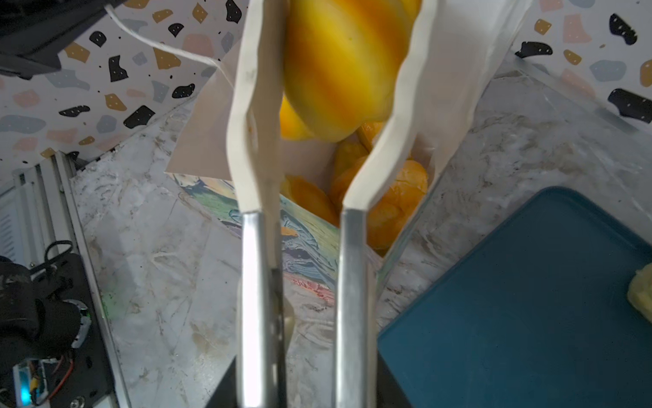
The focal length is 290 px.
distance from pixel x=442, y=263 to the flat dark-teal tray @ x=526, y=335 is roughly 10.2 centimeters
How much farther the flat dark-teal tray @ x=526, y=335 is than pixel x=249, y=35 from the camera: 24.1 centimeters.
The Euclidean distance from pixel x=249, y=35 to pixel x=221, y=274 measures 35.4 centimeters.
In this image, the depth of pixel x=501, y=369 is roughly 31.6 centimeters.
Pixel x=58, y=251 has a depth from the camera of 42.4 centimeters.
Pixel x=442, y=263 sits 36.8 centimeters from the camera.
